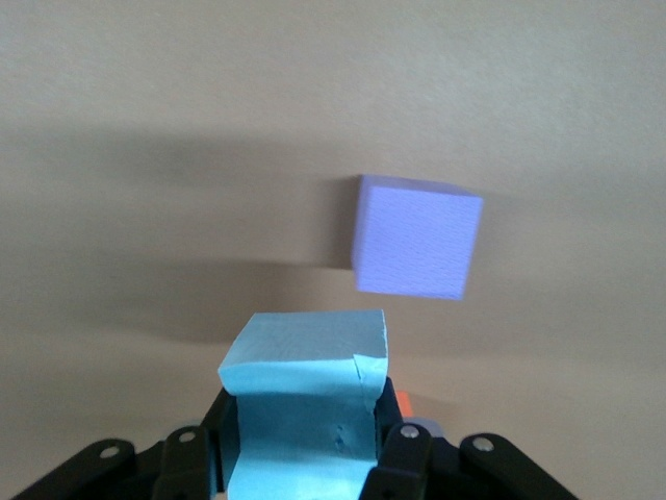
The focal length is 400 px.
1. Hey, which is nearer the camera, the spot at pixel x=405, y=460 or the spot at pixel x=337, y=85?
The spot at pixel x=405, y=460
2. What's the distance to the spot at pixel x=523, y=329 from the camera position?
29.6 centimeters
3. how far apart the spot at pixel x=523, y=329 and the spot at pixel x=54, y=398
36.4 centimeters
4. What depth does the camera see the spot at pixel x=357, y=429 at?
14.2 centimeters
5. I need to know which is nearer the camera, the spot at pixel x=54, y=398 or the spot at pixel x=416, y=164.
The spot at pixel x=416, y=164
